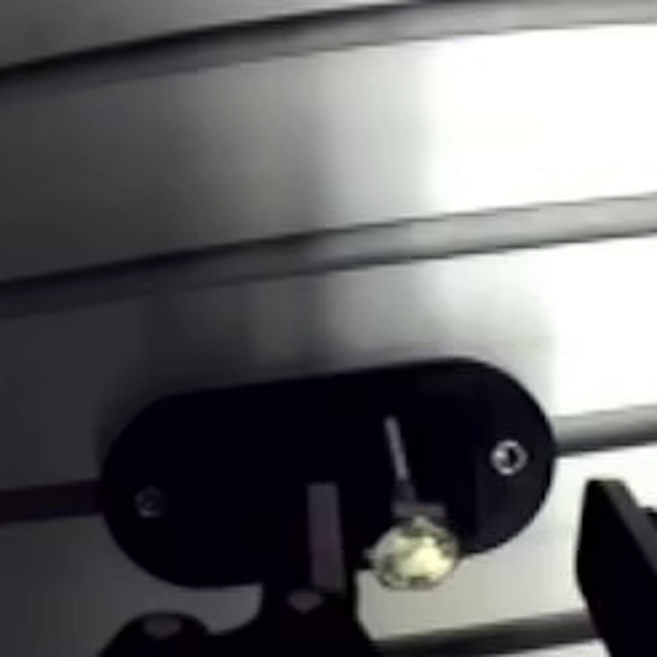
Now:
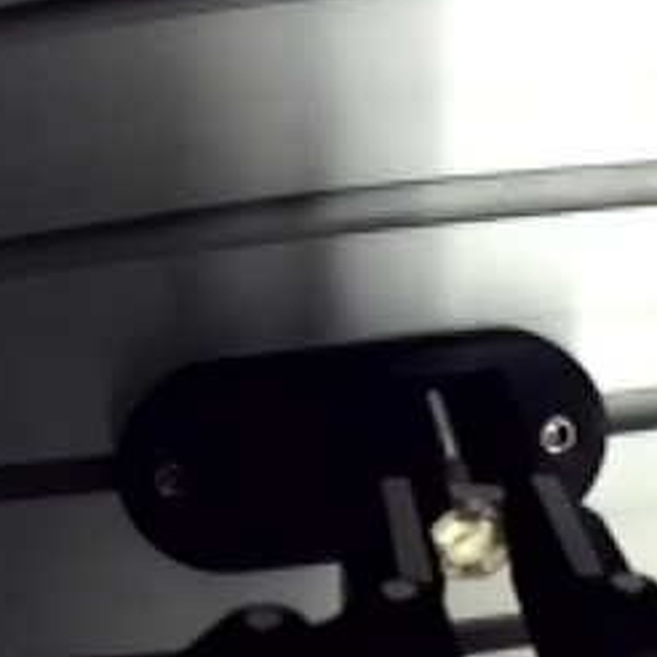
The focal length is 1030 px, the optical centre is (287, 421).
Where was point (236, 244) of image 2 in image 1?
[211, 284]
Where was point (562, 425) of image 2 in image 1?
[511, 448]
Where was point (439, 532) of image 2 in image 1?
[383, 547]
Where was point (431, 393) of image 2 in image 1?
[388, 420]
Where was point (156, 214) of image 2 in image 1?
[137, 258]
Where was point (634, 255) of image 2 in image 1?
[583, 286]
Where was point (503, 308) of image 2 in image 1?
[460, 339]
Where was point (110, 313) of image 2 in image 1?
[97, 349]
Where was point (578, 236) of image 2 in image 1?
[529, 270]
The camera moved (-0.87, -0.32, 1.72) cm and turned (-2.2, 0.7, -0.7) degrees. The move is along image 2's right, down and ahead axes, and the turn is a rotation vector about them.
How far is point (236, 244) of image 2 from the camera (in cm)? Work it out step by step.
Match in image 1: (211, 284)
Lens distortion: small
Corrected for the turn = (211, 284) rotated by (2.2, -0.7, 0.7) degrees = (200, 242)
Shift in x = 200 − 236 = -36 px
Pixels from centre = 200 − 287 = -87 px
Depth = (focal length × move right − pixels from centre × move ahead) ÷ shift = (1030 × (-0.87) − (-87) × 1.72) ÷ (-36) = (-896.1 − (-149.64)) ÷ (-36) = -746.46 ÷ (-36) = 20.7 cm
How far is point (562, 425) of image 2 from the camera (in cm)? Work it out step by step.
Match in image 1: (511, 448)
Lens distortion: too large to triangulate
Estimated depth ≈ 21.0 cm
